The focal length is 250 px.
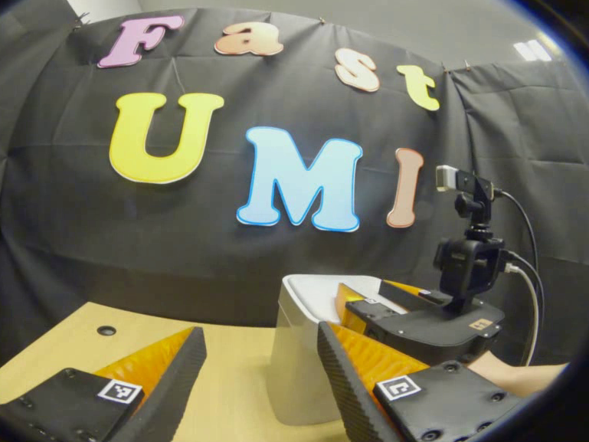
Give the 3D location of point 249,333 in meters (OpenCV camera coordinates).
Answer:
(-0.131, 0.406, 0.693)

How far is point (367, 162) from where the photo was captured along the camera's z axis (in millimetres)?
795

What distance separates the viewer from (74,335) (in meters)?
0.387

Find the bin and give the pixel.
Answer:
[297, 374]

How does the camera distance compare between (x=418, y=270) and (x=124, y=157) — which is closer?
(x=124, y=157)

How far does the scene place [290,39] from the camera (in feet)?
2.332

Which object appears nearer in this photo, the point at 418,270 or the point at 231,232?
the point at 231,232

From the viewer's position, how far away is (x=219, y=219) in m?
0.689

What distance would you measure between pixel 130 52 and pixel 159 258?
0.882 metres

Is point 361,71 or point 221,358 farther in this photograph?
point 361,71

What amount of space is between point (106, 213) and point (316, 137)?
2.367 ft

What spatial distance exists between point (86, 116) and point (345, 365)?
960mm

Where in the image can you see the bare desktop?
[229,413]

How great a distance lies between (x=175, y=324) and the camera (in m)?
0.644

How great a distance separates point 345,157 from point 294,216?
0.278m

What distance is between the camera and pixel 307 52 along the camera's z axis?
0.731 meters

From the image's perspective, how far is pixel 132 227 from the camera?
612 mm

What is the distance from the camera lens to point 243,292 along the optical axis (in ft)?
2.379

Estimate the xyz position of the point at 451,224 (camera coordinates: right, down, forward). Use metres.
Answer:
(0.727, 0.016, 0.962)
